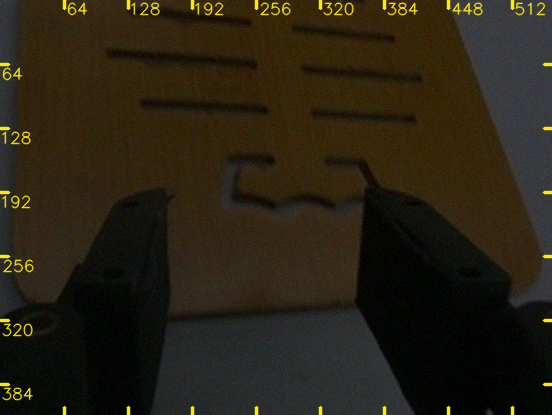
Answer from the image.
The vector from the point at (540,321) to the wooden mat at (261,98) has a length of 98 millimetres.
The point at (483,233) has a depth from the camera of 159 millimetres.
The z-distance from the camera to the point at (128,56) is 140 millimetres.
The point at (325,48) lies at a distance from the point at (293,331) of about 87 millimetres.
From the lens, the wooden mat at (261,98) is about 150 millimetres away.
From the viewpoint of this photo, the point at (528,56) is 206 millimetres away.
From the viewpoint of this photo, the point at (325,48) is 167 millimetres away.
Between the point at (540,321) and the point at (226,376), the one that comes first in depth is the point at (540,321).
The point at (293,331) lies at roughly 130 millimetres from the camera.
